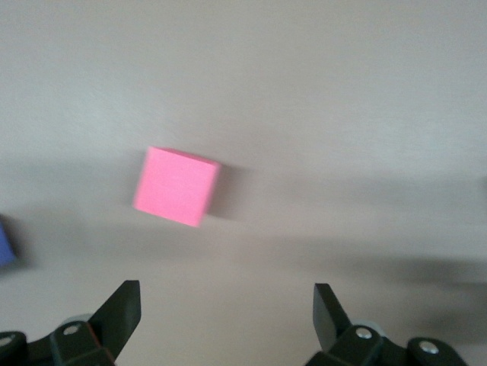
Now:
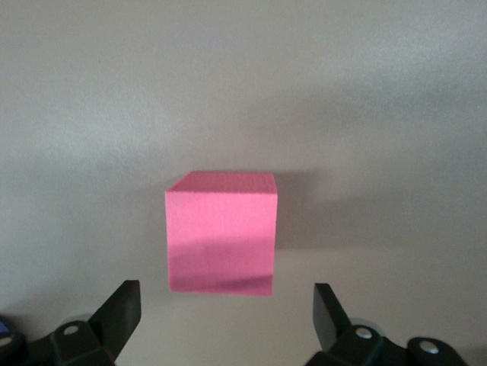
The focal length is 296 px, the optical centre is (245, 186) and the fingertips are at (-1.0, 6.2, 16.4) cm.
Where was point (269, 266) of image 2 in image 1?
[199, 207]
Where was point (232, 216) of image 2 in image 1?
[186, 172]
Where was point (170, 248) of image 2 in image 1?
[143, 181]
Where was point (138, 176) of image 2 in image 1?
[134, 142]
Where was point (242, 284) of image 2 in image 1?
[180, 214]
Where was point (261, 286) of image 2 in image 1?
[191, 217]
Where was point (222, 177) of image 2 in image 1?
[188, 155]
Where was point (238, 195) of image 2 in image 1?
[193, 160]
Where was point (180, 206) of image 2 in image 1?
[157, 158]
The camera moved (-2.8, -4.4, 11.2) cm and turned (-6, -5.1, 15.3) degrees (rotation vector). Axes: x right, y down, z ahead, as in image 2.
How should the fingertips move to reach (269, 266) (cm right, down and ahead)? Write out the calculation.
In image 1: (199, 207)
Lens distortion: small
With the camera's turn undone = (199, 207) rotated by (6, 5.1, -15.3) degrees = (228, 184)
Disparity in y = 184 - 266 = -82 px
Pixels from centre = 184 - 186 = -2 px
Depth = (focal length * move down - pixels from centre * move ahead) / disparity = (296 * (-4.4) - (-2) * 11.2) / (-82) = (-1302.4 - (-22.4)) / (-82) = -1280 / (-82) = 15.6 cm
Right of the camera = (x - centre x) * depth / focal length = (269 - 245) * 15.6 / 296 = 1.3 cm
Down from the camera = (y - centre y) * depth / focal length = (266 - 186) * 15.6 / 296 = 4.2 cm
Offset = (right, down, depth) - fingertips = (1.3, 4.2, 15.6) - (-1.0, 6.2, 16.4) = (2.3, -2.0, -0.8) cm
Is that point where the fingertips would close? no
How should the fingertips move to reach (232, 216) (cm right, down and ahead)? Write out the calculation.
In image 1: (186, 172)
Lens distortion: small
With the camera's turn undone = (186, 172) rotated by (6, 5.1, -15.3) degrees = (207, 154)
Disparity in y = 154 - 216 = -62 px
Pixels from centre = 154 - 186 = -32 px
Depth = (focal length * move down - pixels from centre * move ahead) / disparity = (296 * (-4.4) - (-32) * 11.2) / (-62) = (-1302.4 - (-358.4)) / (-62) = -944 / (-62) = 15.2 cm
Right of the camera = (x - centre x) * depth / focal length = (232 - 245) * 15.2 / 296 = -0.7 cm
Down from the camera = (y - centre y) * depth / focal length = (216 - 186) * 15.2 / 296 = 1.5 cm
Offset = (right, down, depth) - fingertips = (-0.7, 1.5, 15.2) - (-1.0, 6.2, 16.4) = (0.3, -4.7, -1.2) cm
Is that point where the fingertips would close? no
